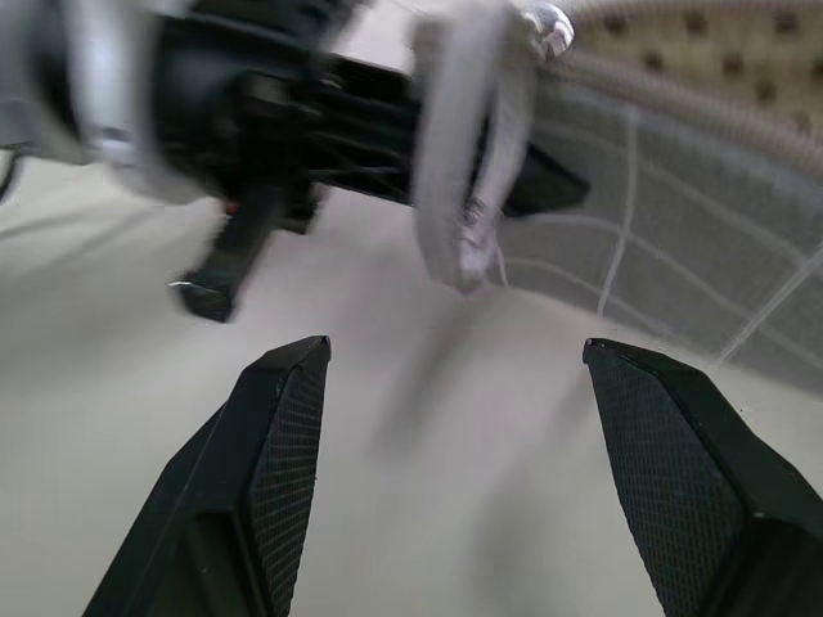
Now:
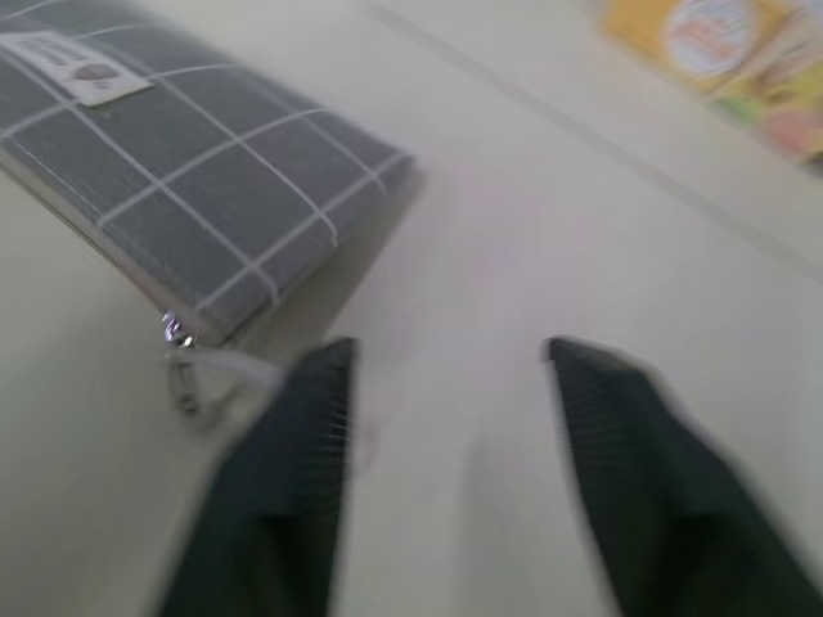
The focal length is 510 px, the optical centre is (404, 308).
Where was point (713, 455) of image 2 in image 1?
on the gripper
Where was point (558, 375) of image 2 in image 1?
on the gripper
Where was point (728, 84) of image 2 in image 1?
out of view
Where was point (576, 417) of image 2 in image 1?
on the gripper
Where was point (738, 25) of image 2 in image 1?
out of view
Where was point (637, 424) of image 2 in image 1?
on the gripper
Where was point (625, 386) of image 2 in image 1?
on the gripper
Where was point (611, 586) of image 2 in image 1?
on the gripper
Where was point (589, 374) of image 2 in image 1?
on the gripper
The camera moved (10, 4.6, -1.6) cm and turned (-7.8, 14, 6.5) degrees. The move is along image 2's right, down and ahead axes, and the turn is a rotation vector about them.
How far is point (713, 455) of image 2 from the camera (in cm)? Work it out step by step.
Match in image 1: it moves with the camera, so can't triangulate
Depth ≈ 6.6 cm
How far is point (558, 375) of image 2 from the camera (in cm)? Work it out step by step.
Match in image 1: it moves with the camera, so can't triangulate
Depth ≈ 9.6 cm
